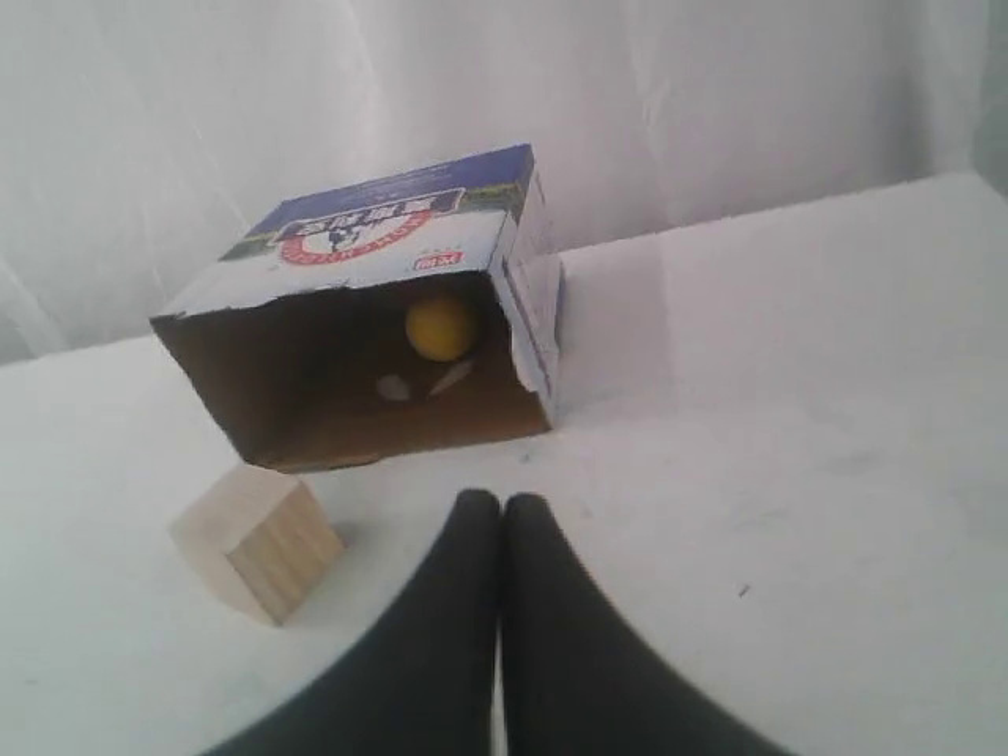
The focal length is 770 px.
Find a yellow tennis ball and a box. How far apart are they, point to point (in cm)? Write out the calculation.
Yellow tennis ball: at (438, 322), depth ≈ 62.4 cm
Box: at (285, 337), depth ≈ 66.1 cm
Gap in the image plane ≈ 13.3 cm
Depth gap = 66.1 - 62.4 = 3.7 cm
Distance = √(gap in the image plane² + depth gap²) = √(13.3² + 3.7²) = 13.8 cm
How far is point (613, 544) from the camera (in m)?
0.429
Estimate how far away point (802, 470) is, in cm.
43.5
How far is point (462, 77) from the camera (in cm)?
74.6
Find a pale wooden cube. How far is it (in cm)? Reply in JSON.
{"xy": [257, 536], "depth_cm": 43.0}
